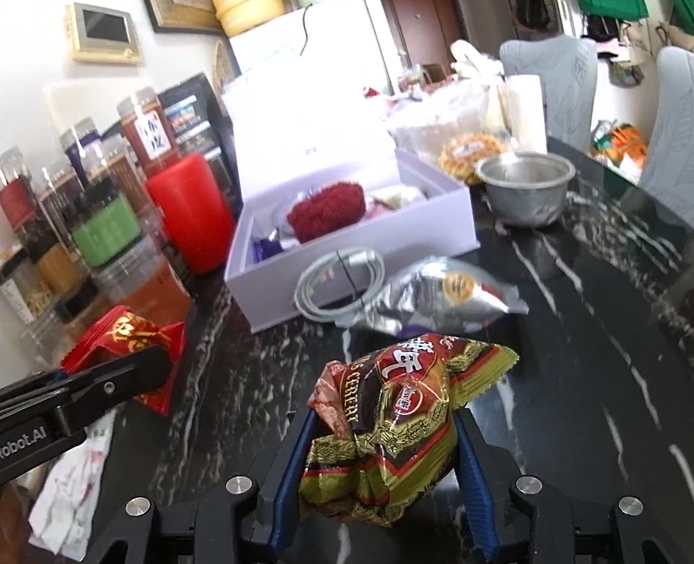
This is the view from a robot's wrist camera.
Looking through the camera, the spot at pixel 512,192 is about 11.2 in away.
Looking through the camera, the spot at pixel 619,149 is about 57.3 in away.
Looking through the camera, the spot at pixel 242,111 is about 22.5 in away.
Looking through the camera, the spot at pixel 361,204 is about 15.8 in away.
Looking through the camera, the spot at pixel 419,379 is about 4.0 in away.
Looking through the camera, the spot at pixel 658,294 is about 7.5 in away.
